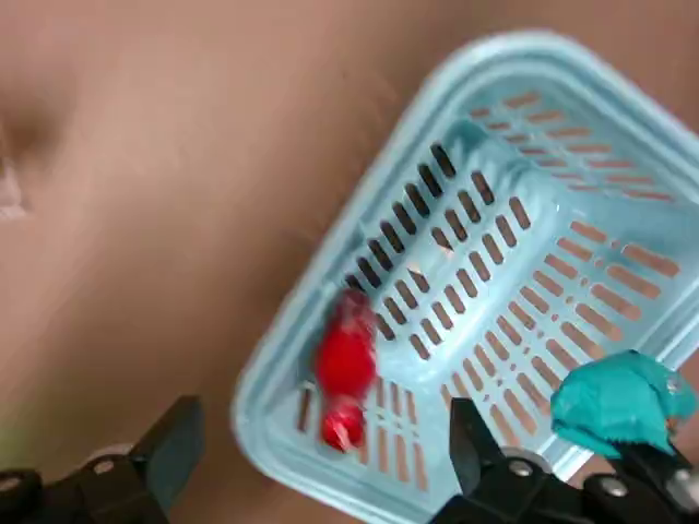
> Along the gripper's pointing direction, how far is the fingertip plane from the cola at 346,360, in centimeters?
Around 16.5 cm forward.
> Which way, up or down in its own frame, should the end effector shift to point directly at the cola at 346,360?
Shift down.
